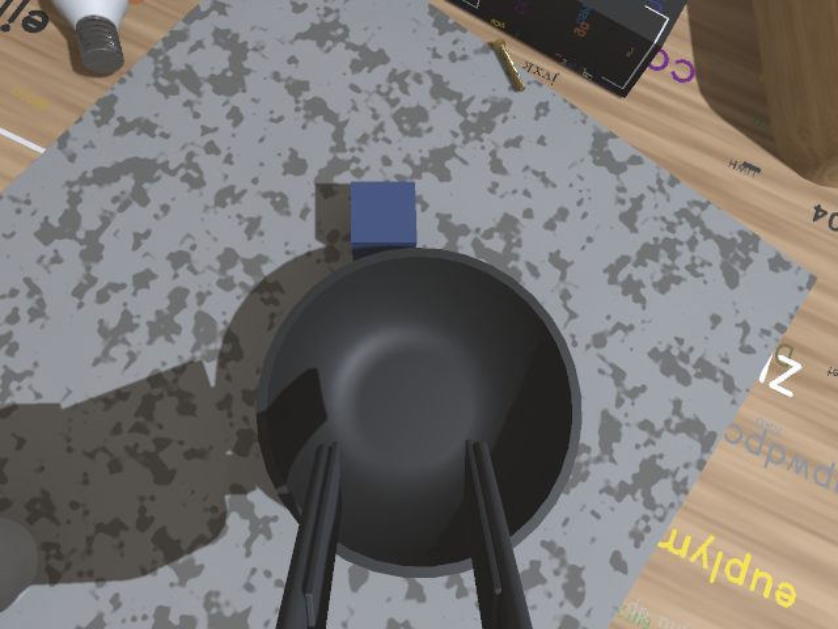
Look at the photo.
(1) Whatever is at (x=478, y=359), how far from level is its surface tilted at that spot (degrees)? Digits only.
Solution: 30
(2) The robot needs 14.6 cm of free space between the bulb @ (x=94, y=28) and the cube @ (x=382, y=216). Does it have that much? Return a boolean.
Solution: False
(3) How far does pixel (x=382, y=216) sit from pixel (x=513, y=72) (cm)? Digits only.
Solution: 8.9
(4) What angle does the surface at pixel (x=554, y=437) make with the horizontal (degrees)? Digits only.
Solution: 64
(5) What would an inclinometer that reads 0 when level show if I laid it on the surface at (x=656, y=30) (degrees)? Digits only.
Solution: 0
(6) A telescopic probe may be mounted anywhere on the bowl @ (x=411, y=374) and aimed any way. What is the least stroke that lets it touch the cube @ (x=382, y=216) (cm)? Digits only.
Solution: 0.7
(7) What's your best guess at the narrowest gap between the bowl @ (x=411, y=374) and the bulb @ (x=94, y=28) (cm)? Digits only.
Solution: 11.6
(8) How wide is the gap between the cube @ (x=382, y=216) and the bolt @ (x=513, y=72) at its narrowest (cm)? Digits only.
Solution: 6.5
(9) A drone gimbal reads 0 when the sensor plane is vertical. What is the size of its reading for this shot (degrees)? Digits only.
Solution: 77
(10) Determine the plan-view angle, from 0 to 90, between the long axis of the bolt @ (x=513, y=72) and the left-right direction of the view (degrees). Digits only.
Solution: 67
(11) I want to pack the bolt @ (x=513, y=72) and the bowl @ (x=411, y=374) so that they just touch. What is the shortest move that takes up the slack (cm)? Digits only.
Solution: 8.7
